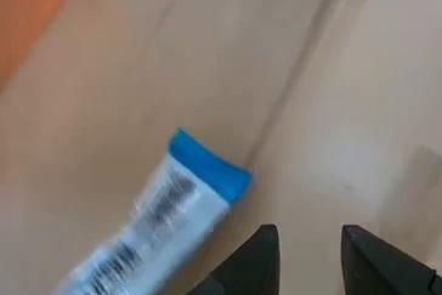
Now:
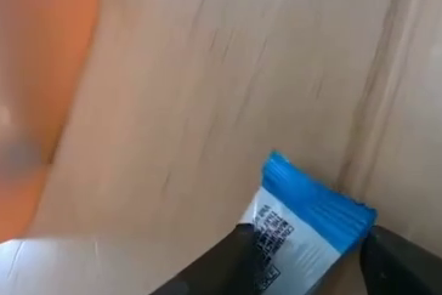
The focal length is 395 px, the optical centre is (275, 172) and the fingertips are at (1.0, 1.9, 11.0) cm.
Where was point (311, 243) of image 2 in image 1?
[206, 196]
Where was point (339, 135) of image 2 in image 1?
[252, 126]
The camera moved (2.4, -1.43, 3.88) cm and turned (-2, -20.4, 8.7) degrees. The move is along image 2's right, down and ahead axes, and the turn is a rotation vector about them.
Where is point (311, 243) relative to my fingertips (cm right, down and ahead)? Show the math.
In image 1: (206, 196)
Lens distortion: small
With the camera's turn undone = (206, 196) rotated by (2, 20.4, -8.7) degrees = (351, 182)
Shift in y = 182 - 243 = -61 px
Pixels from centre = 182 - 172 = 10 px
Depth = (focal length * move down - pixels from centre * move ahead) / shift = (395 * (-1.43) - 10 * 3.88) / (-61) = (-564.85 - 38.8) / (-61) = -603.65 / (-61) = 9.9 cm
Right of the camera = (x - centre x) * depth / focal length = (311 - 275) * 9.9 / 395 = 0.9 cm
Down from the camera = (y - centre y) * depth / focal length = (243 - 172) * 9.9 / 395 = 1.8 cm
From the fingertips = (right, down, depth) - fingertips = (0.9, 1.8, 9.9) - (1.0, 1.9, 11.0) = (-0.1, -0.1, -1.1) cm
Would the fingertips close on that exact spot? yes
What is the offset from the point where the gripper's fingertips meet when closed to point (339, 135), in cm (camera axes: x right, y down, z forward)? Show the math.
In image 1: (252, 126)
Lens distortion: small
With the camera's turn undone = (252, 126) rotated by (2, 20.4, -8.7) degrees = (388, 103)
Shift in x = 388 - 339 = 49 px
Pixels from centre = 388 - 275 = 113 px
Depth = (focal length * move right - pixels from centre * move ahead) / shift = (395 * 2.4 - 113 * 3.88) / 49 = (948 - 438.44) / 49 = 509.56 / 49 = 10.4 cm
Right of the camera = (x - centre x) * depth / focal length = (339 - 275) * 10.4 / 395 = 1.7 cm
Down from the camera = (y - centre y) * depth / focal length = (135 - 172) * 10.4 / 395 = -1.0 cm
From the fingertips = (right, down, depth) - fingertips = (1.7, -1.0, 10.4) - (1.0, 1.9, 11.0) = (0.7, -2.9, -0.6) cm
Would the fingertips close on that exact spot? no
